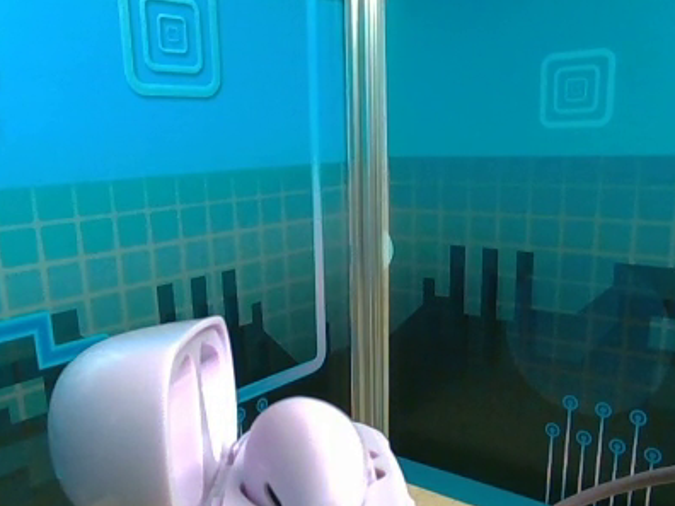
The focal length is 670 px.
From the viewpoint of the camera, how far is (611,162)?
2.292ft

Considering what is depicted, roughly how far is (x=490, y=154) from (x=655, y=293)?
23.4 centimetres

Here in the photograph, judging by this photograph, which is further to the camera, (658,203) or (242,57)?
(242,57)

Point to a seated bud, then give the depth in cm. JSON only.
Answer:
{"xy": [309, 467], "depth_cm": 5.9}

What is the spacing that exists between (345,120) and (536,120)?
23.8 centimetres

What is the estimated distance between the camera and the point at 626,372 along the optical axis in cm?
71.5

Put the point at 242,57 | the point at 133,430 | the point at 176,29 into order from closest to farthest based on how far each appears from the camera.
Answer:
the point at 133,430, the point at 176,29, the point at 242,57

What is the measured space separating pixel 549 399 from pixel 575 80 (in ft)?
1.161

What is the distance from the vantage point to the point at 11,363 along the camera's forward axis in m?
0.540

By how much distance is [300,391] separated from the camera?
0.831 meters

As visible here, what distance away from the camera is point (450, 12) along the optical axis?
785mm

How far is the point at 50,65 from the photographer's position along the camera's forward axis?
1.827 ft

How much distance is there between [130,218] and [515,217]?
42.4 centimetres

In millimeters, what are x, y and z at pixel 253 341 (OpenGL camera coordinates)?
(-98, -103, -760)

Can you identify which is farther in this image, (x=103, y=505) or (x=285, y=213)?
(x=285, y=213)

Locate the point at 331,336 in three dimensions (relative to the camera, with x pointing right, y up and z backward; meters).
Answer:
(-0.009, -0.111, -0.870)

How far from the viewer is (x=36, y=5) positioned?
0.545 metres

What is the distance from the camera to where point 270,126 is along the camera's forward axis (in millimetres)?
758
